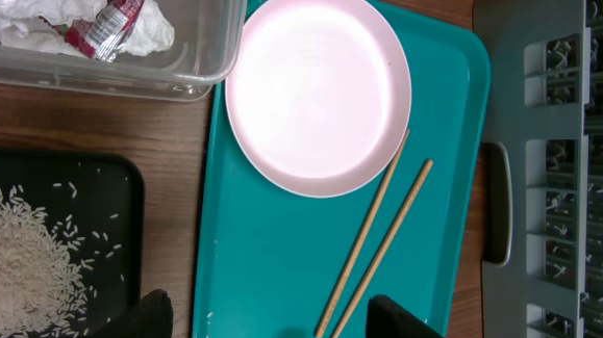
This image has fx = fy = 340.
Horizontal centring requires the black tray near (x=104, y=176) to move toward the right.
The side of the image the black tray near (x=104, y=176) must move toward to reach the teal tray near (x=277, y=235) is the right.
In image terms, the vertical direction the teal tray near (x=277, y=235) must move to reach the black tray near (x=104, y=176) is up.
